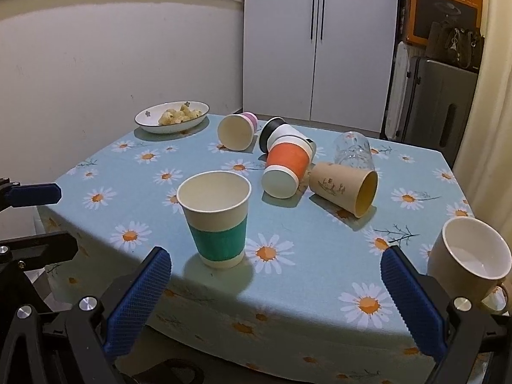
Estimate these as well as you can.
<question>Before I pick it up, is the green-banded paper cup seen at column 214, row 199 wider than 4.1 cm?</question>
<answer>Yes.</answer>
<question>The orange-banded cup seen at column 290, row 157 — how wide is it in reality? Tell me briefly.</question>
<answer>Close to 6.1 cm.</answer>
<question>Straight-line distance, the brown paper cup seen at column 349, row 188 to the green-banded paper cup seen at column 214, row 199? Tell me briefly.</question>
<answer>Best guess: 17.6 cm.</answer>
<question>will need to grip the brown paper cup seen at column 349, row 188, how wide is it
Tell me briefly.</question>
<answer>Close to 5.6 cm.</answer>
